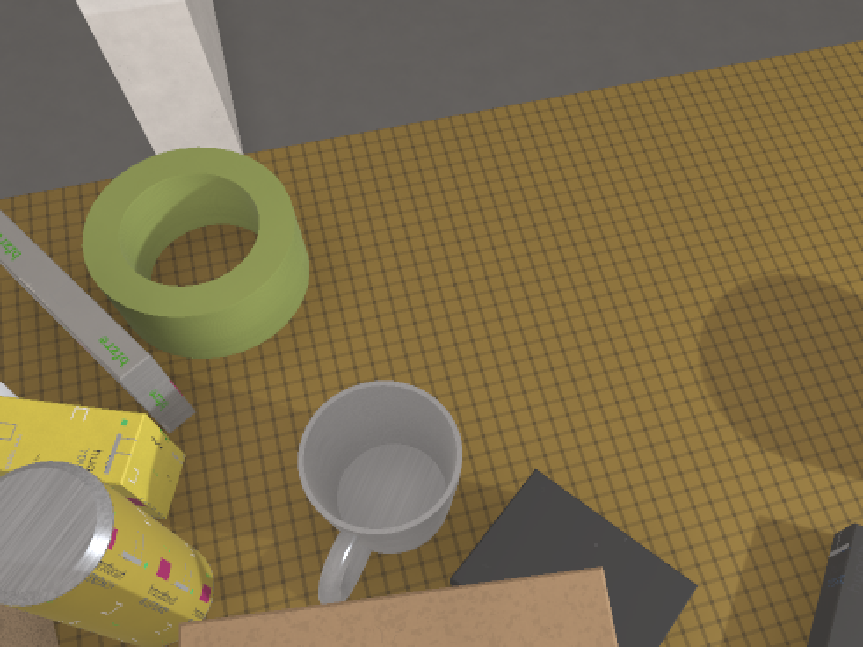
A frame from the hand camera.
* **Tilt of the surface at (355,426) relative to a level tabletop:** 84°
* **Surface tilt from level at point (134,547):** 90°
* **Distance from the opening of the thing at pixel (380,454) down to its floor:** 0.06 metres
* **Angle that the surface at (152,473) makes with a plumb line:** 0°
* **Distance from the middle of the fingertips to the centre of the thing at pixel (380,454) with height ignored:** 0.13 metres
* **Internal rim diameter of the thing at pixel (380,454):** 0.07 metres
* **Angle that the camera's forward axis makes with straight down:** 30°
